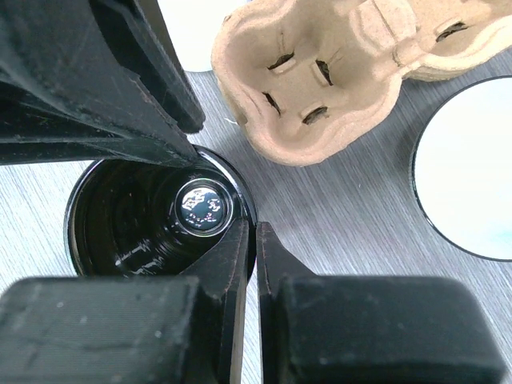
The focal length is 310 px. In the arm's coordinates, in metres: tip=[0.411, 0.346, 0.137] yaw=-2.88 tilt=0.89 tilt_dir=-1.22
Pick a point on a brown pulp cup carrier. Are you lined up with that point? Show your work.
Brown pulp cup carrier: pixel (310, 71)
Spot straight below the gripper: (251, 229)
Error right in the picture ≈ 0.032 m
Error up in the picture ≈ 0.107 m
Picture right, in the arm's axes = (cos(yaw), sin(yaw)) = (cos(-2.88), sin(-2.88)) = (-0.966, -0.259)
Picture up, in the arm's axes = (-sin(yaw), cos(yaw)) = (0.259, -0.966)
Move = error right × picture right + error up × picture up = 0.032 × (-0.966, -0.259) + 0.107 × (0.259, -0.966) = (-0.003, -0.112) m
Target = tip + move = (0.411, 0.346) + (-0.003, -0.112) = (0.408, 0.234) m
Length of the move = √((-0.003)² + (-0.112)²) = 0.112 m
Lined up (within 0.02 m)? 0.112 ≥ 0.02, so no
